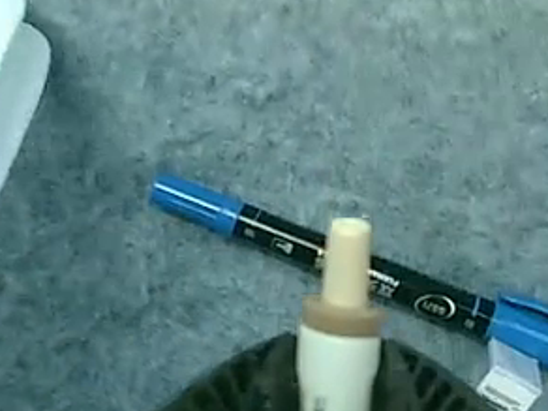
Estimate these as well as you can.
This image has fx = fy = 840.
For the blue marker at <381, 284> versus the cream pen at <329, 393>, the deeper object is the blue marker.
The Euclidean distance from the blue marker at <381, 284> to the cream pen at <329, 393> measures eleven centimetres.
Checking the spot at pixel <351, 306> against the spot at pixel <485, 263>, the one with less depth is the spot at pixel <351, 306>.
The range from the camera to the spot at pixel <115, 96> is twenty-four centimetres.
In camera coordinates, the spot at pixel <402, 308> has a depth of twenty-four centimetres.
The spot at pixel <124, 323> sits twenty-six centimetres from the camera.
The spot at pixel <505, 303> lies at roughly twenty-three centimetres from the camera.
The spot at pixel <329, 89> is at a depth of twenty-three centimetres.
